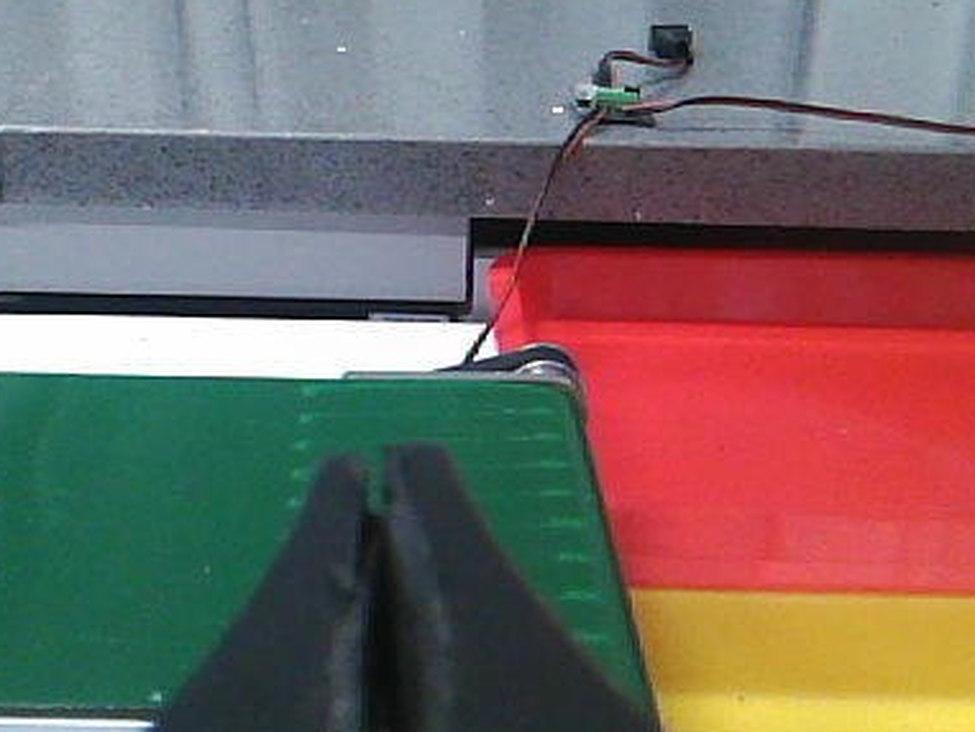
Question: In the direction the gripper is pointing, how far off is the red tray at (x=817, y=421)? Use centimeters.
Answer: 36.2cm

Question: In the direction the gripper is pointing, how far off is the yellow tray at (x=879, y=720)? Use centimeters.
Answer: 19.5cm

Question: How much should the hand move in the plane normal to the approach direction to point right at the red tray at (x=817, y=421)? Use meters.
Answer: Right by 0.180m; down by 0.196m

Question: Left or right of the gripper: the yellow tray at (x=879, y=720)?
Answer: Right

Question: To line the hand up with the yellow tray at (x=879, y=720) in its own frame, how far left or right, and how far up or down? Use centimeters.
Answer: Right by 14.3cm; down by 19.7cm

